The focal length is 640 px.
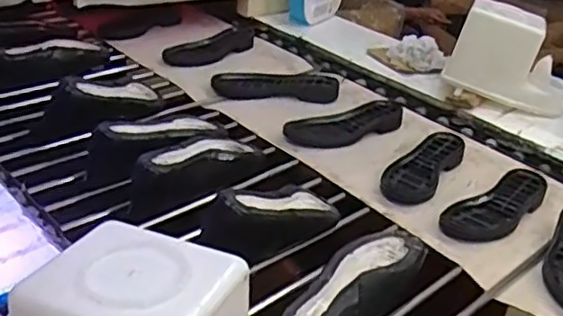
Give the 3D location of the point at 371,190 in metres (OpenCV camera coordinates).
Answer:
(0.147, 0.053, 1.047)

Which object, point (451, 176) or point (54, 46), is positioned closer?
point (451, 176)

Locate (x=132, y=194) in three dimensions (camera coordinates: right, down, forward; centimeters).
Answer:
(-21.4, 5.3, 92.3)

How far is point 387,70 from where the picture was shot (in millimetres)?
1461

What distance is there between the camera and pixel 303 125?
1.196 m

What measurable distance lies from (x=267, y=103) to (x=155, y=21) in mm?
491

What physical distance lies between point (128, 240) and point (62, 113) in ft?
2.005

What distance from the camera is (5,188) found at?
0.909 m

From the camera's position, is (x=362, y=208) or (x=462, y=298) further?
(x=362, y=208)

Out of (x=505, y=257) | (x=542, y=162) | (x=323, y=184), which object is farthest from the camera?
(x=542, y=162)

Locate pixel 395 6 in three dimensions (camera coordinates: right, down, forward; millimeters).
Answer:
(474, -631, 2664)

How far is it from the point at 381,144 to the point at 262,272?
0.423 m

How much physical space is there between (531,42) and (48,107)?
0.902m

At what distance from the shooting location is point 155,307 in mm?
477

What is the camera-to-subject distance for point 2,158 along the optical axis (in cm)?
104.0

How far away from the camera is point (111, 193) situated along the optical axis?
98.3cm

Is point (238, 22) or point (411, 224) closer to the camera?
point (411, 224)

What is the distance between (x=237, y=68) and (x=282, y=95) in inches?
5.95

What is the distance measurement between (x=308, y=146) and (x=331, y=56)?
0.455 metres

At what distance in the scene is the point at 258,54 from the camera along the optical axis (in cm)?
150.7

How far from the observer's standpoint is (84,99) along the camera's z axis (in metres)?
1.094

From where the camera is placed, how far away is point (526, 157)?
3.919ft

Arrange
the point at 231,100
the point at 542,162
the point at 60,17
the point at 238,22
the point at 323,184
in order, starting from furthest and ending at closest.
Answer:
1. the point at 238,22
2. the point at 60,17
3. the point at 231,100
4. the point at 542,162
5. the point at 323,184
